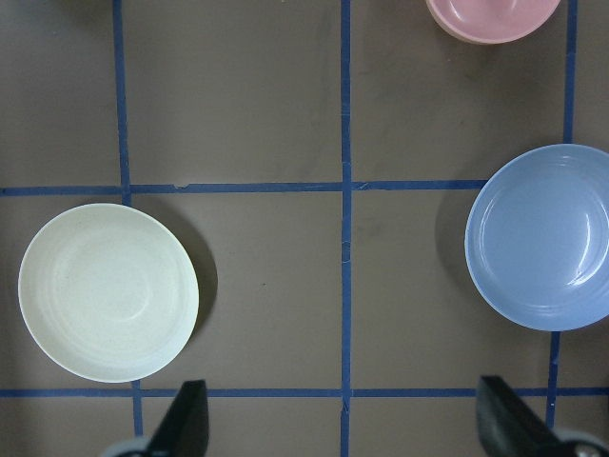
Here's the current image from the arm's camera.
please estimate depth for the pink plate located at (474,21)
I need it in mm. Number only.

454

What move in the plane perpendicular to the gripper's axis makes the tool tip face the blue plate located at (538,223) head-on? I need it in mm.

240 to the right / 27 up

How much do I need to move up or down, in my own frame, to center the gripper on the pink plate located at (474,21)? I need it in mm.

237 up

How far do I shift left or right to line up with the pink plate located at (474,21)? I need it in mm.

160 to the right

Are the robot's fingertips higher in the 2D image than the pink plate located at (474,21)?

no

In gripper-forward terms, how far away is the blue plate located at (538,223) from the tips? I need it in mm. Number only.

329

